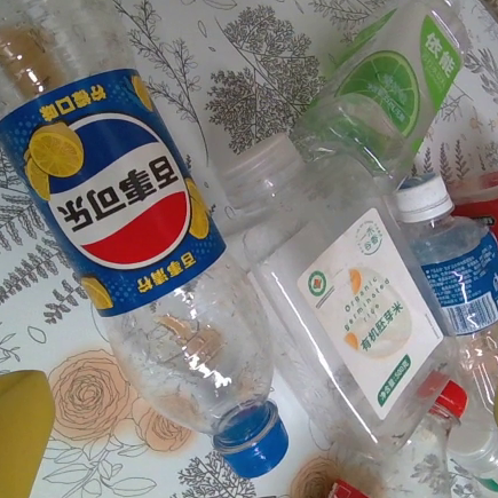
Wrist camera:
(1) Which way, rightward or leftward in the camera's view, must the white label at (364, 297) be slid to knock into the blue-capped Pepsi bottle at (23, 30)?
Solution: leftward
(2) To help someone find the blue-capped Pepsi bottle at (23, 30), should I tell them to look left of the green label at (404, 365) in the image?
Solution: yes
(3) To drag a cursor across this photo from the green label at (404, 365) to the white-labelled bottle at (323, 242), which way would you move the mouse, right or left?
Solution: left
(4) Which side should I shove the white label at (364, 297) from, left or right, so it slides out of the frame across the closer side edge?
Solution: left
